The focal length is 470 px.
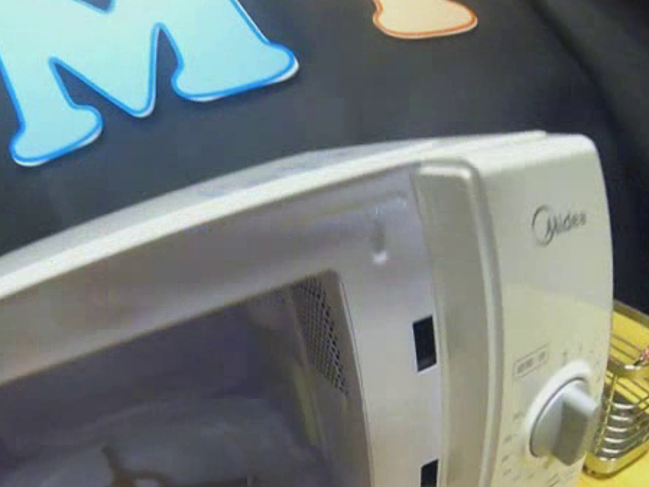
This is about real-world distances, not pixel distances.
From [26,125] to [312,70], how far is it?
328mm

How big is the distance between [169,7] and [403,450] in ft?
1.815

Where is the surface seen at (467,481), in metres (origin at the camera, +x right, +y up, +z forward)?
(0.063, -0.095, 0.156)

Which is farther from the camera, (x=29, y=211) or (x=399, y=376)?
(x=29, y=211)

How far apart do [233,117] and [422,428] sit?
1.451 ft

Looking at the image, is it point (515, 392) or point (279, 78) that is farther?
point (279, 78)

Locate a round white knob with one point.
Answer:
(565, 422)

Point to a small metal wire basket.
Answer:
(630, 406)

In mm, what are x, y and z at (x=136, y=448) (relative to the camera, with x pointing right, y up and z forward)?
(-128, -166, 285)

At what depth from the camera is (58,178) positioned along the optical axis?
455 mm

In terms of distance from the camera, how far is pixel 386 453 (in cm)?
15.7

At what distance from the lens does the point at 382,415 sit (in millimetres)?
151

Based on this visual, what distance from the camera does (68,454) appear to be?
28.5cm

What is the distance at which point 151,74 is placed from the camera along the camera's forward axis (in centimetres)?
48.1

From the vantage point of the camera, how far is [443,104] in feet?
1.830

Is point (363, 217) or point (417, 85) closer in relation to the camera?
point (363, 217)

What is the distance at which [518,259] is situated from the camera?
12.7 cm

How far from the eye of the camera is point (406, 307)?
0.143m

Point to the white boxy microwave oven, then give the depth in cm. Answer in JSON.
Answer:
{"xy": [508, 298], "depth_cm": 12.9}

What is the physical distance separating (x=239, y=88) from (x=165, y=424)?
409mm
